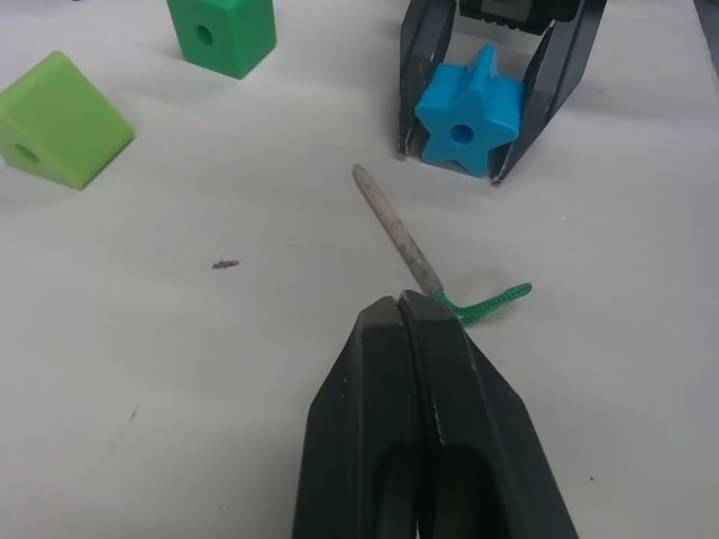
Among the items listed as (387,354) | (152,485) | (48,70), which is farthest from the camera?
(48,70)

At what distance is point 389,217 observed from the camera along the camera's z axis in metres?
0.138

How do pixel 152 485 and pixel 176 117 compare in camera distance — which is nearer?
pixel 152 485

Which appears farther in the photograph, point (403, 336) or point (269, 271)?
point (269, 271)

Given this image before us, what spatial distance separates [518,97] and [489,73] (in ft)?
0.046

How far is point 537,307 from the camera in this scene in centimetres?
12.8

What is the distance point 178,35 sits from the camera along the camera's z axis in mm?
173

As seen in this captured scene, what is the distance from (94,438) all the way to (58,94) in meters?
0.101

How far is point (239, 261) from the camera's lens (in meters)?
0.133

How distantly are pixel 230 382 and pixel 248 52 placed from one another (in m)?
0.131

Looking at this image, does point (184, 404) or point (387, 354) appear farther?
point (184, 404)

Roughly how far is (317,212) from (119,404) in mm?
77

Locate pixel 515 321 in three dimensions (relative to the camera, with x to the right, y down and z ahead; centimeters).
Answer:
(4.4, 1.6, 12.5)

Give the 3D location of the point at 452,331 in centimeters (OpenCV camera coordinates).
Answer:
(1.5, 1.1, 7.3)

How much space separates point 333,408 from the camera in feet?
0.214

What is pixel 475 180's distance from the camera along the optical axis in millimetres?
155

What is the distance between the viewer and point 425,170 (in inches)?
6.16

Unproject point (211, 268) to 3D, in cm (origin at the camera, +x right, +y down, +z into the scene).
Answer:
(-4.3, 0.1, 13.1)

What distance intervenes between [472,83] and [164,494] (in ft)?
0.443

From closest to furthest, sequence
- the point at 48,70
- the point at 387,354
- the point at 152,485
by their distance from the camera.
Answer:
the point at 387,354 → the point at 152,485 → the point at 48,70

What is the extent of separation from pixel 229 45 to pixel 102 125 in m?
0.055

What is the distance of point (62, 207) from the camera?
0.143 m

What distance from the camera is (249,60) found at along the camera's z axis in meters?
0.180
